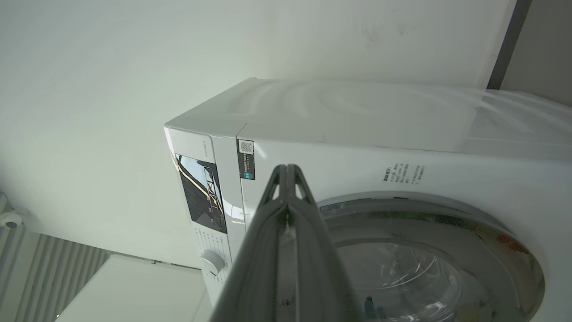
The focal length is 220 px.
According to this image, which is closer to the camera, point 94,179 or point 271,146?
point 271,146

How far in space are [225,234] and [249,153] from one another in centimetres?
19.3

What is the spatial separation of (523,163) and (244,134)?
14.74 inches

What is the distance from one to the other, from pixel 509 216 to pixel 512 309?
187 millimetres

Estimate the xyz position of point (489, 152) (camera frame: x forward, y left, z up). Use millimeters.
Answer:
(287, -276, 9)

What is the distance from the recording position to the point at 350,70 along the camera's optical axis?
2.556 feet

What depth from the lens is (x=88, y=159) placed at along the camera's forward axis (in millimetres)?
1229

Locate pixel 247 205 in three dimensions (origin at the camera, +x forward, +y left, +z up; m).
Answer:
(0.374, 0.061, -0.079)

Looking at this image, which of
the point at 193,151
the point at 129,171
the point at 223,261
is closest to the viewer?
the point at 193,151

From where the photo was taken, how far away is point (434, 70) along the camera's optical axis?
73.2 cm

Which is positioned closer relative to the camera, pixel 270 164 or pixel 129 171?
pixel 270 164

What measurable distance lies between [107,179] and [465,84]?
1.78 meters

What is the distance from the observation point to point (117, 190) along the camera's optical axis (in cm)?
129.0

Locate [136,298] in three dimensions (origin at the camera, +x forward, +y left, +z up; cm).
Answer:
(126.8, 87.0, -82.4)

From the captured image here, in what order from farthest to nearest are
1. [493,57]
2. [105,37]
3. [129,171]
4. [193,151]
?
1. [129,171]
2. [105,37]
3. [493,57]
4. [193,151]

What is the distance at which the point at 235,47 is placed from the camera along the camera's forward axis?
82.6 centimetres

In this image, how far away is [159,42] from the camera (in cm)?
87.0

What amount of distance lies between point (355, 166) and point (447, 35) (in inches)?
27.33

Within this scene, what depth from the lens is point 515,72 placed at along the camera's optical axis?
2.148 feet

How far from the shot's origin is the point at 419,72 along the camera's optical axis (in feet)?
2.44

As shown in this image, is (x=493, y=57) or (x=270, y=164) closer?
(x=270, y=164)

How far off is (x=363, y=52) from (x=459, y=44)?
0.973ft

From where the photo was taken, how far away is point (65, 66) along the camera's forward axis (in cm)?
98.7
